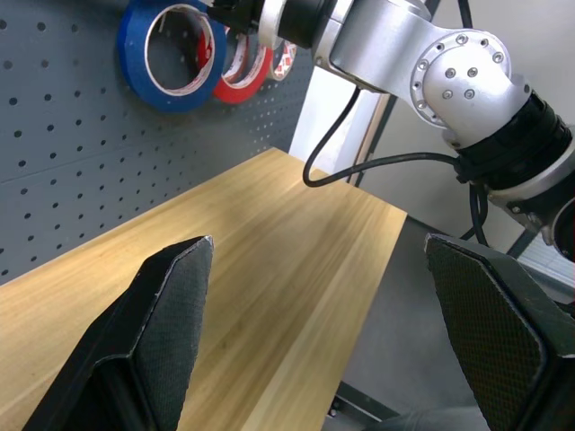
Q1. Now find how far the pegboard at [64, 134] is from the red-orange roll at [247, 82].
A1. 225 mm

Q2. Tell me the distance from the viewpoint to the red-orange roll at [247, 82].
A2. 436 mm

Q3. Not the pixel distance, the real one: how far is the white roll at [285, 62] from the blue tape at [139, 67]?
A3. 278 mm

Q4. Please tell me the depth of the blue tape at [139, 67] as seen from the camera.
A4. 292 mm

